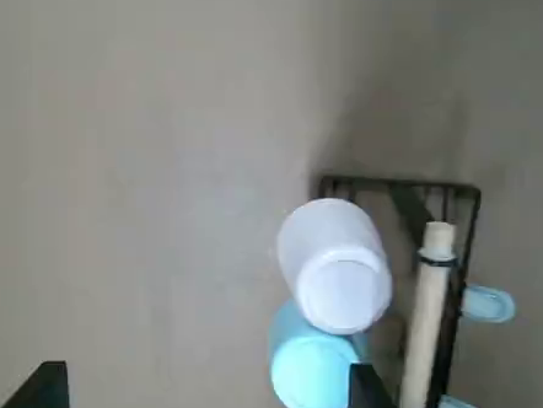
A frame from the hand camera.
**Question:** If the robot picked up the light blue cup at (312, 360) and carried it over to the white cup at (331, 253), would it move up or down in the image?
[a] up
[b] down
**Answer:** a

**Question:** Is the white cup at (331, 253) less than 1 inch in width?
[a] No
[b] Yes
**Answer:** a

